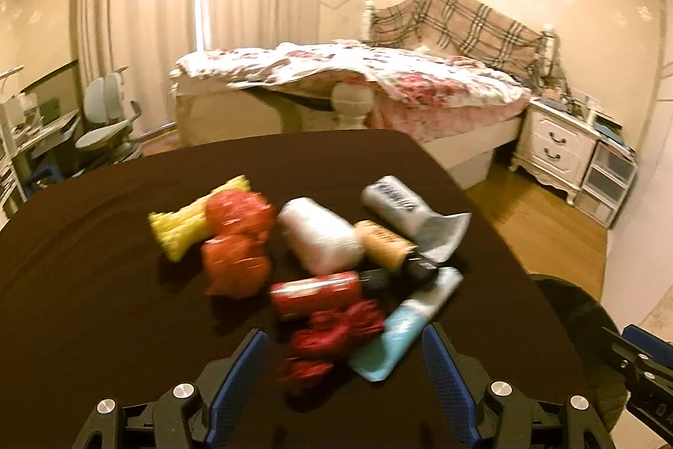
Does the red bottle have a width smaller than 0.3 inches? Format: JSON
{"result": false}
To move the white roll located at (322,241) onto the spot where the red bottle located at (294,300) is, which way and how far in camera left/right, up/down and forward/back? In inches, please. Count right and up and forward as positive. Format: JSON
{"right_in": -0.6, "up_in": -1.3, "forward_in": -0.7}
